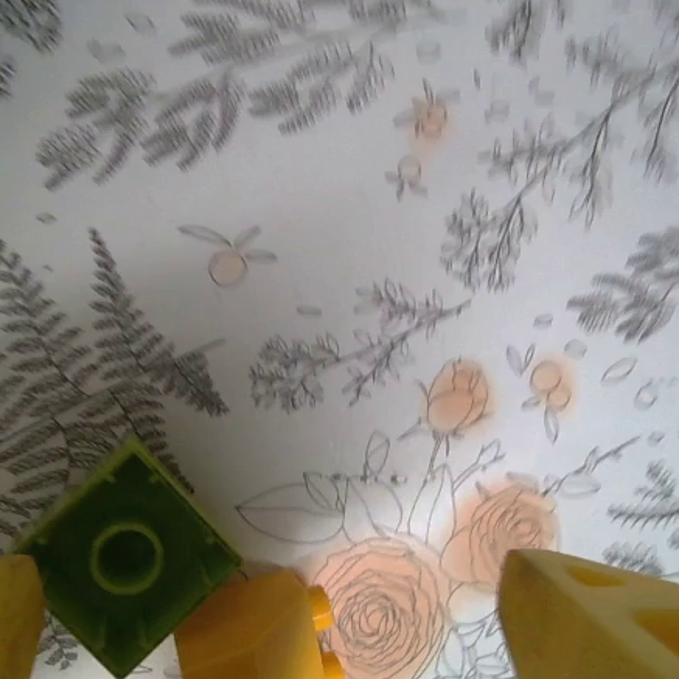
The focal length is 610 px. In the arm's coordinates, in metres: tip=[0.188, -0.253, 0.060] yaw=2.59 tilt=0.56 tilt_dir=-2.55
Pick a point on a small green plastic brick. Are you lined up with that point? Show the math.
Small green plastic brick: at (131, 558)
Where the gripper would land: (239, 544)
Error right in the picture ≈ -0.021 m
Error up in the picture ≈ -0.001 m
Picture right, in the arm's axes = (cos(yaw), sin(yaw)) = (cos(2.59), sin(2.59)) = (-0.852, 0.524)
Picture up, in the arm's axes = (-sin(yaw), cos(yaw)) = (-0.524, -0.852)
Move = error right × picture right + error up × picture up = -0.021 × (-0.852, 0.524) + (-0.001) × (-0.524, -0.852) = (0.018, -0.010) m
Goal = tip + move = (0.188, -0.253) + (0.018, -0.010) = (0.206, -0.263) m
Length of the move = √(0.018² + (-0.010)²) = 0.021 m
Lined up (within 0.02 m)? 0.021 ≥ 0.02, so no
